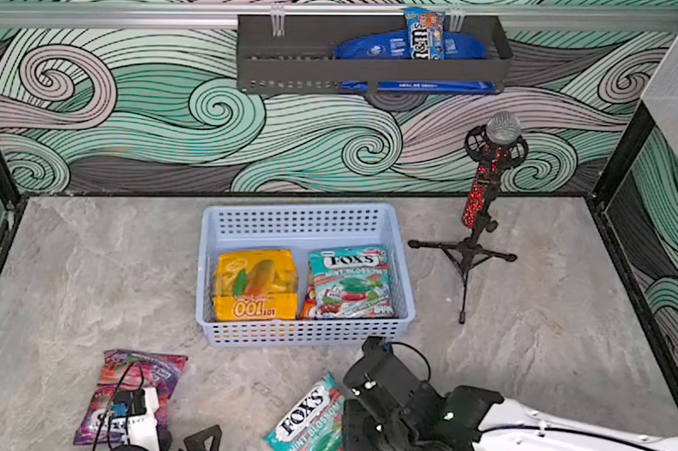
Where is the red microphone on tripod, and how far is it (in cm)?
(500, 145), 96.0 cm
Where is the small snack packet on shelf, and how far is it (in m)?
(426, 26), 0.925 m
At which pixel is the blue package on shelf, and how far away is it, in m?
(458, 45), 0.945 m
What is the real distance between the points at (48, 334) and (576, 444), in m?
0.809
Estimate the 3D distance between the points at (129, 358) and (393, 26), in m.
0.660
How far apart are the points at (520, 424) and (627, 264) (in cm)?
77.9
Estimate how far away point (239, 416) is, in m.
0.938
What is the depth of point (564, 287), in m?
1.097
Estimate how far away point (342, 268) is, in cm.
107.6
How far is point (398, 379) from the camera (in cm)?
65.9
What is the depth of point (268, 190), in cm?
127.1
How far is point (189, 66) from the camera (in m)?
1.076
